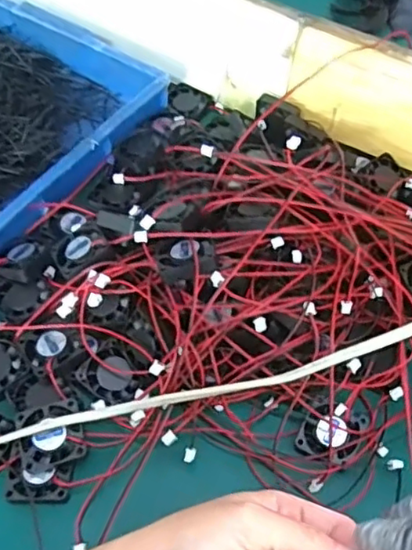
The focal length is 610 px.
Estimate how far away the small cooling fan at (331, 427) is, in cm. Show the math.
Opposite edges: (345, 403), (315, 461)
Actual size ≈ 4.3 cm
Size in pixels = √((345 − 315)² + (461 − 403)²) = 65 px
Distance = focal length × actual size / size in pixels = 610 × 4.3 / 65 = 40.4 cm
